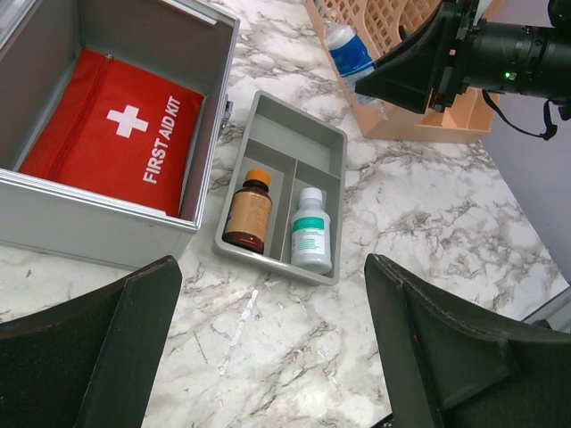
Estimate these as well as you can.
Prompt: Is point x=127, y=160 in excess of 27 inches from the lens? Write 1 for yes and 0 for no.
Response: 0

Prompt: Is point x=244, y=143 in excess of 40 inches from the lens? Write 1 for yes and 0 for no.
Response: 0

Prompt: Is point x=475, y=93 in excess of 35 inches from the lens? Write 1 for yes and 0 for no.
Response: 0

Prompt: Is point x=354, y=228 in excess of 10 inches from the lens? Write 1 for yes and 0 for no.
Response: 1

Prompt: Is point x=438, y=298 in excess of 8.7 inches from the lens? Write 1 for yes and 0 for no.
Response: 0

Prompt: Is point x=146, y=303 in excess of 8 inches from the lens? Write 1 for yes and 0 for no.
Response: 0

